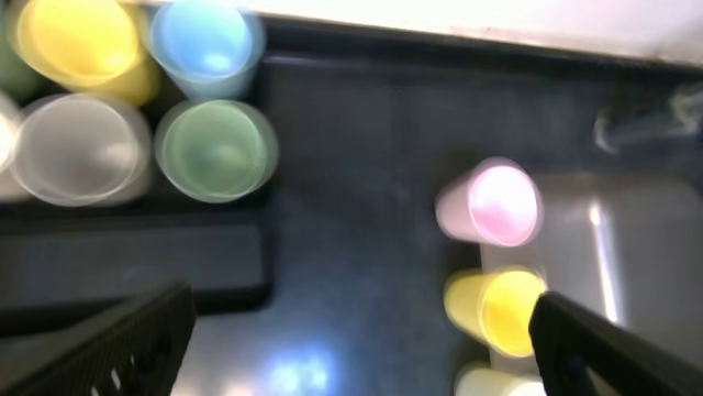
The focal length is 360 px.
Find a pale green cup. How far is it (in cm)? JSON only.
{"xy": [214, 149], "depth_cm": 32.3}
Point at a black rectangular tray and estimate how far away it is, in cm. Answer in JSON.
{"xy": [131, 253], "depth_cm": 32.4}
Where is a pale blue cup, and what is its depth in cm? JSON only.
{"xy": [203, 44], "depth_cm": 31.4}
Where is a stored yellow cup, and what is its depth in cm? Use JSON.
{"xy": [81, 40], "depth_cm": 28.3}
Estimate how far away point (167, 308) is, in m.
0.09
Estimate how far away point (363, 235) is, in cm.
38.8
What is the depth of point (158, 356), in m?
0.09
